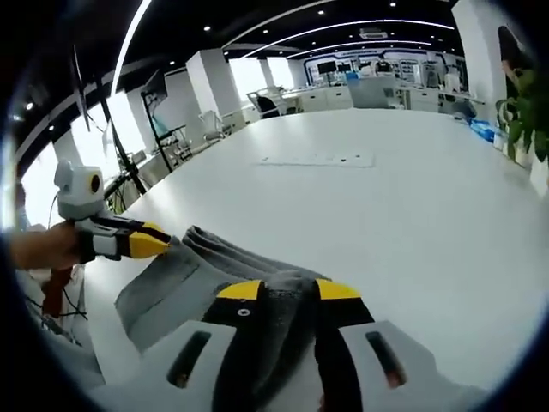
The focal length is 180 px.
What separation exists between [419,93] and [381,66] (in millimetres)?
3859

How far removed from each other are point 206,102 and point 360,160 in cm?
460.6

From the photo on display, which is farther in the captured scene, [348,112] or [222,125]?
[222,125]

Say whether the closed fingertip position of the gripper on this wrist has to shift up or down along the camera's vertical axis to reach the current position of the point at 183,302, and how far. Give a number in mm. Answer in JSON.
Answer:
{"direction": "down", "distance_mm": 48}

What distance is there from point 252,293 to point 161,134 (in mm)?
1987

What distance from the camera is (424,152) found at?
0.966 feet

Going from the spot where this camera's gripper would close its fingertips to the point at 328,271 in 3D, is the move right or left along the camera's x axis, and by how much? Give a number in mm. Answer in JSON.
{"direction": "right", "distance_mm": 34}

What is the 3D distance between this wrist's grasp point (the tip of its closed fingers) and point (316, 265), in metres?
0.056

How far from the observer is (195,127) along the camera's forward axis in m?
4.257

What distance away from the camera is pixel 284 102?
8.086 ft

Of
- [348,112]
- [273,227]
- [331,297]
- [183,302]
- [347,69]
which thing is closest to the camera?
[331,297]

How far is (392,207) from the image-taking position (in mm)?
209

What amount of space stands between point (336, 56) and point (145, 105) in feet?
21.111

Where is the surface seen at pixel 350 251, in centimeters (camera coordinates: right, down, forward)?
(7.1, 5.5, 17.8)

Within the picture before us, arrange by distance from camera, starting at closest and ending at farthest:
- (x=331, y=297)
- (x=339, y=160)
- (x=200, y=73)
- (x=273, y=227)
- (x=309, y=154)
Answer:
(x=331, y=297) < (x=273, y=227) < (x=339, y=160) < (x=309, y=154) < (x=200, y=73)

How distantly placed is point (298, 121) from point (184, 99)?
4.781 m

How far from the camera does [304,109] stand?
102.04 inches

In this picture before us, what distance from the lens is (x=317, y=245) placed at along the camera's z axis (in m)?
0.198

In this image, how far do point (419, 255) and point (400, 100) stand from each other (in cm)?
249.8

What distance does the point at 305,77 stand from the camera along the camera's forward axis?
19.151ft

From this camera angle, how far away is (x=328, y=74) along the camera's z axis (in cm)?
460.2

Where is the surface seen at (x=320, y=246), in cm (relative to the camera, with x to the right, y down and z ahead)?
(4.1, 5.2, 19.5)

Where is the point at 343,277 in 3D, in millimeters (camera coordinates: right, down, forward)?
(58, 75, 157)

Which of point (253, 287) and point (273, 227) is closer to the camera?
point (253, 287)

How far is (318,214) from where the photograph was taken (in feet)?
0.784

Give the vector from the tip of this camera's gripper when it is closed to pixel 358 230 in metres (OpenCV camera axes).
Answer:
(0.077, -0.020, 0.069)

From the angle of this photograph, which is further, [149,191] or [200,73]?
[200,73]
